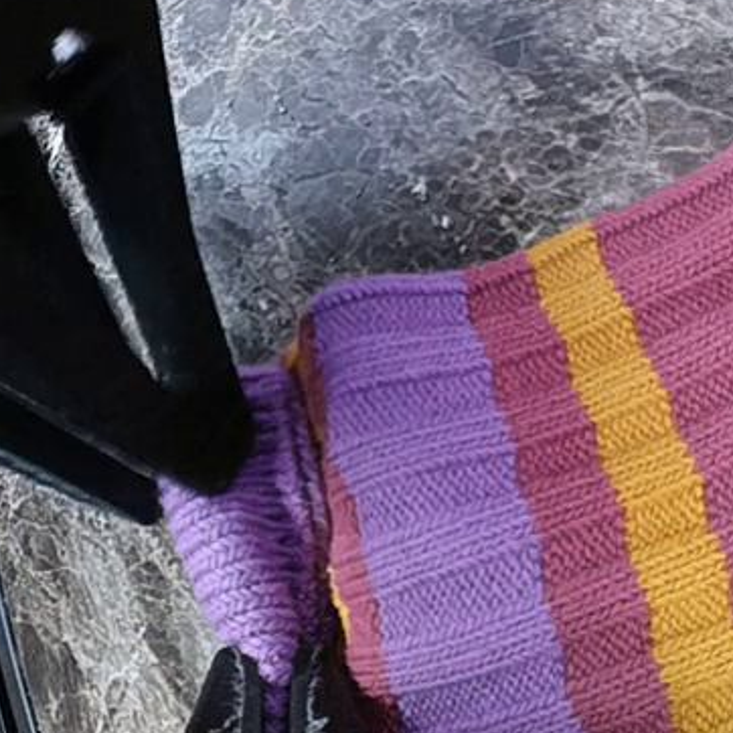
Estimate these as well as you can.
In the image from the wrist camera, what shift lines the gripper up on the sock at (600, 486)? Right: 0.036 meters, up: 0.041 meters
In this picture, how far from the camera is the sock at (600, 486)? ~0.070 meters
